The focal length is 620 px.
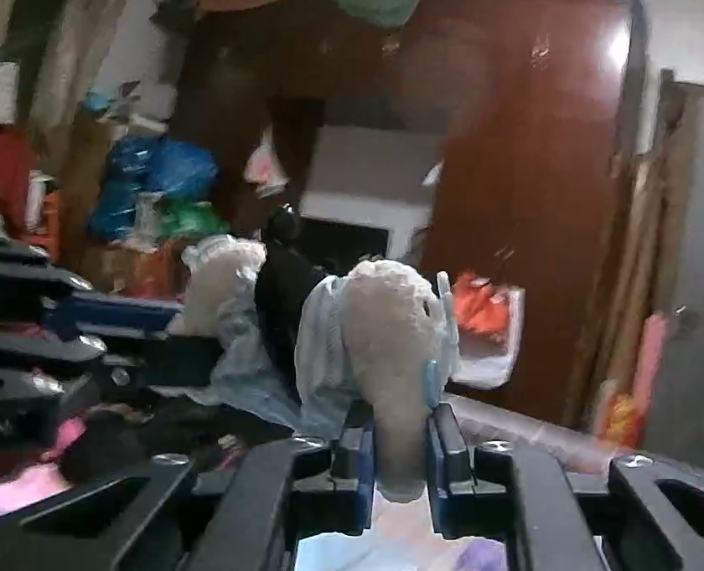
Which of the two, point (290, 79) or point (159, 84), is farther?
point (159, 84)

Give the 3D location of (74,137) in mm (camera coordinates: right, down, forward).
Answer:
(-1736, -901, 3545)

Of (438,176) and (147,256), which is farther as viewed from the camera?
(147,256)

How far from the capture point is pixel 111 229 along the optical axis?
3278 millimetres

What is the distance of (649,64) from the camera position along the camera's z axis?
9.097 ft

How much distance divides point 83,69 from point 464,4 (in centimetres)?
238.8

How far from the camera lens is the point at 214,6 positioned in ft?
11.903

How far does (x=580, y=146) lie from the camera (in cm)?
242.9

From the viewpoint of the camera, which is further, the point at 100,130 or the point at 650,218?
the point at 100,130

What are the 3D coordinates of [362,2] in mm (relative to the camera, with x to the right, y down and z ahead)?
(36, -1460, 3002)

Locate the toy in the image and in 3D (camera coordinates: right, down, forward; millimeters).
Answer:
(394, 362), at (10, 18, 145)

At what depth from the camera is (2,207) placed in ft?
9.442

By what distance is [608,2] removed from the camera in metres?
2.378

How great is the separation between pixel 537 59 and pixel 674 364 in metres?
1.463

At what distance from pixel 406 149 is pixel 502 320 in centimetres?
129.8

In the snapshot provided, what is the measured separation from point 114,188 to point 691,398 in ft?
10.252

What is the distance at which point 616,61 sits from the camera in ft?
7.738

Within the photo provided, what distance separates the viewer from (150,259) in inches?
122.03
